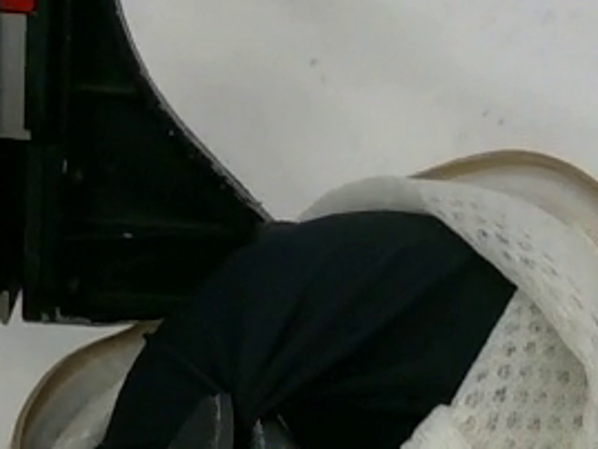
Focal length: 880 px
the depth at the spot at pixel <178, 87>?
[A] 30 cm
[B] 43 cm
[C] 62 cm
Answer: [B] 43 cm
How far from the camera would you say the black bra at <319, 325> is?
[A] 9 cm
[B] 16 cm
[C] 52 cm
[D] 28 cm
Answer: [B] 16 cm
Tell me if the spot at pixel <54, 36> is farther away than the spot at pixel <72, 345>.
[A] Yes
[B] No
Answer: [B] No
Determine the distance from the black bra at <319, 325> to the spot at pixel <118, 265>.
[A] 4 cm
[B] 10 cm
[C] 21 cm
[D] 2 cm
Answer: [B] 10 cm
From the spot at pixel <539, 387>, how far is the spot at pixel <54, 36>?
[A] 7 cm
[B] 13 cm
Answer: [B] 13 cm
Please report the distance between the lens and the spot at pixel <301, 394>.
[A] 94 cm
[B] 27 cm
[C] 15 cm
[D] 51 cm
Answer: [C] 15 cm
